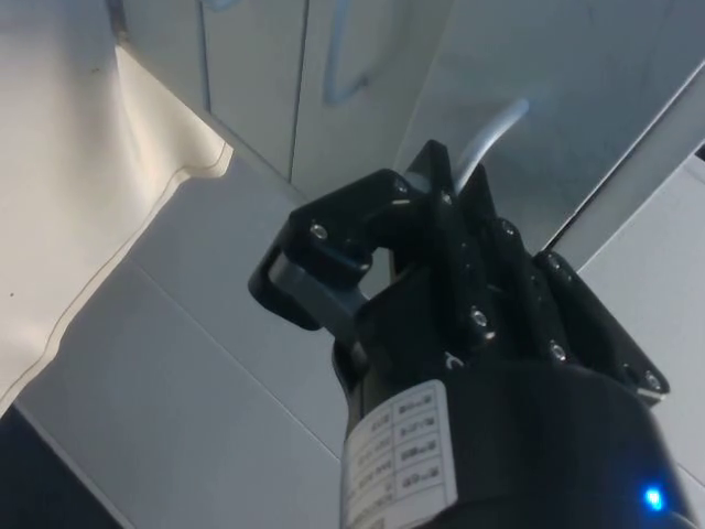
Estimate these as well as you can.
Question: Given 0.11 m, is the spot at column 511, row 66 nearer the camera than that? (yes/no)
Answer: no

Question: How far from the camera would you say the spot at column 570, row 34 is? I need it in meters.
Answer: 0.224 m

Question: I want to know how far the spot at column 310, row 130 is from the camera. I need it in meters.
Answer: 0.379 m

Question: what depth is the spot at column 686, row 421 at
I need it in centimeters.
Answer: 111.0 cm

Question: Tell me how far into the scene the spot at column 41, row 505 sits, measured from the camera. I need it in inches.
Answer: 56.1 in

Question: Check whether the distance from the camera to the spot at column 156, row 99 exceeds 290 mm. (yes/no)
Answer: yes

